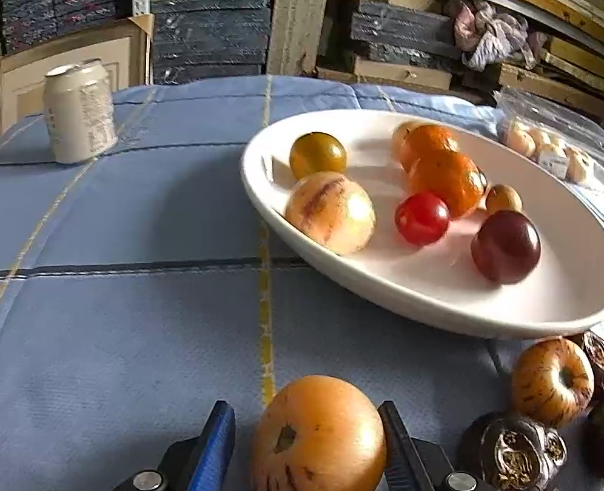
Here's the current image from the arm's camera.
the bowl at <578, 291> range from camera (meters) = 0.180
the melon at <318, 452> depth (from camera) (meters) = 0.085
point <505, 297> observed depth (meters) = 0.181
